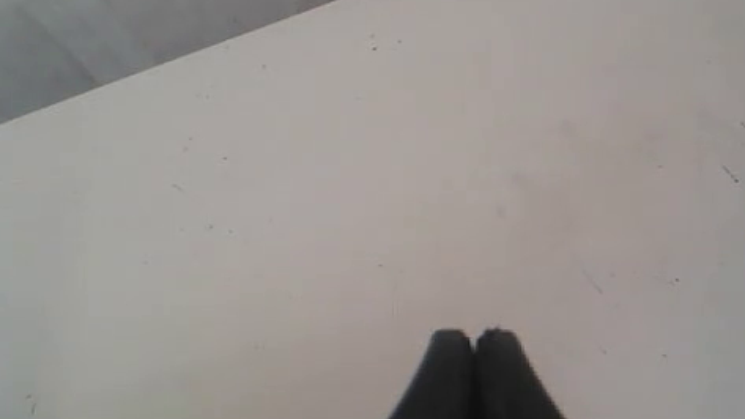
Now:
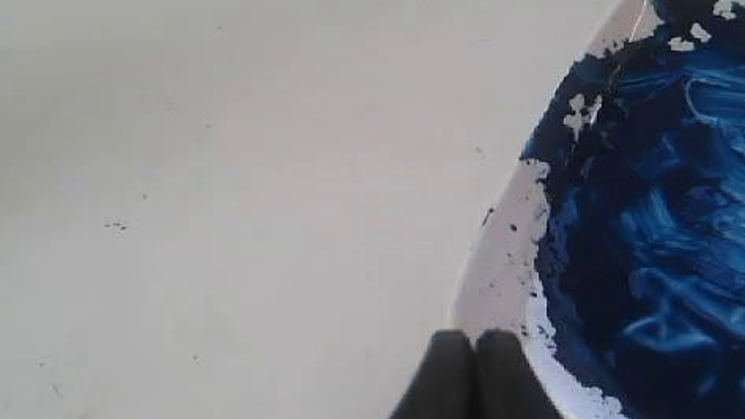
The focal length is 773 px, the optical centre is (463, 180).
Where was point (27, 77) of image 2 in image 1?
[287, 391]
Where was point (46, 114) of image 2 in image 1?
out of view
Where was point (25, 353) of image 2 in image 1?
out of view
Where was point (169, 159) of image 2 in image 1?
out of view
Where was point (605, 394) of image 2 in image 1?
out of view
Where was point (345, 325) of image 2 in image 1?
out of view
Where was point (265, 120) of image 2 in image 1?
out of view
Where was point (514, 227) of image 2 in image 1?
out of view
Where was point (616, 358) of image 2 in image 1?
out of view
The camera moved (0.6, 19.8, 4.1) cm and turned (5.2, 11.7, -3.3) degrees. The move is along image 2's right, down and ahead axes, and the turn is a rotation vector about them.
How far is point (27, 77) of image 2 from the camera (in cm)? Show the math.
Same point in image 1: (287, 391)
Lens distortion: small
Without the rotation = (287, 391) rotated by (-5.2, -11.7, 3.3) degrees = (86, 471)
Parallax in y = 471 - 77 = 394 px
Pixels from centre = 471 - 180 = 291 px
Depth = (focal length * move down - pixels from centre * move ahead) / parallax = (773 * 19.8 - 291 * 4.1) / 394 = (15305.4 - 1193.1) / 394 = 14112.3 / 394 = 35.8 cm
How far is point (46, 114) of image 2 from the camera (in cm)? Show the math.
Same point in image 1: out of view, so can't triangulate
Estimated depth ~ 34.2 cm
